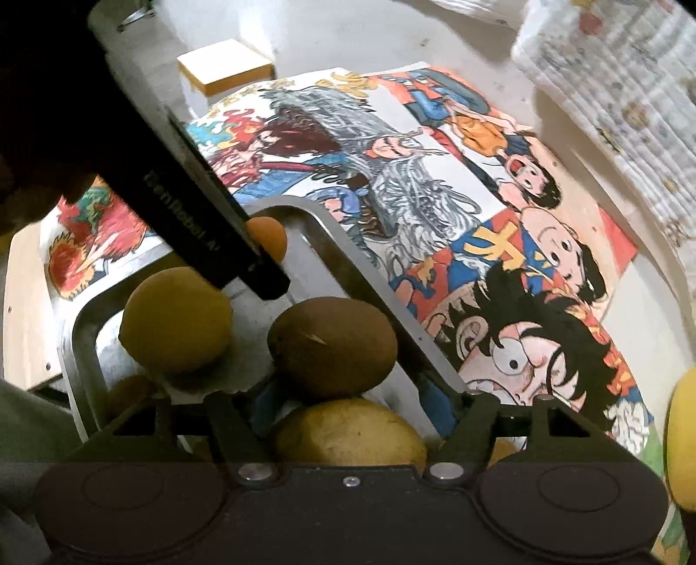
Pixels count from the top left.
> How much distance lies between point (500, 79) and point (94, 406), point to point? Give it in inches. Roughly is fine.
21 in
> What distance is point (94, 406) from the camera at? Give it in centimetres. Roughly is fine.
14 cm
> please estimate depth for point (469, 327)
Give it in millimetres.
217 mm
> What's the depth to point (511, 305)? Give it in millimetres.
230 mm
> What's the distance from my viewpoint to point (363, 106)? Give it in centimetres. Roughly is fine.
29 cm
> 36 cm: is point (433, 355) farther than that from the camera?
no
